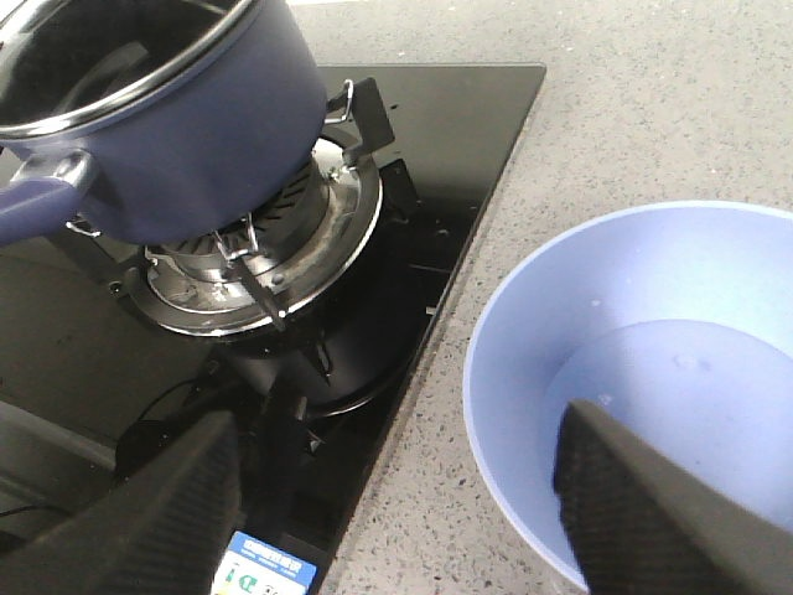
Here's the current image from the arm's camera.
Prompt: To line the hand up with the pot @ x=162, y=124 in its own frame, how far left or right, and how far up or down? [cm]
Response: left: 10.0; up: 4.3

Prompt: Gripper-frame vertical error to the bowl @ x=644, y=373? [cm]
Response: down: 5.6

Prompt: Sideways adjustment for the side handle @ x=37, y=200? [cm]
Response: left: 14.7

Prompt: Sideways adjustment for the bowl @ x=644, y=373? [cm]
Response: right: 10.5

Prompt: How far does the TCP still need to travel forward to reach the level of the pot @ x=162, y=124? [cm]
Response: 17.1

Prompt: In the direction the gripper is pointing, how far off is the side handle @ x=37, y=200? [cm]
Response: 15.0

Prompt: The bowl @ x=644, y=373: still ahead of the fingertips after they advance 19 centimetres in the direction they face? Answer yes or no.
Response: no

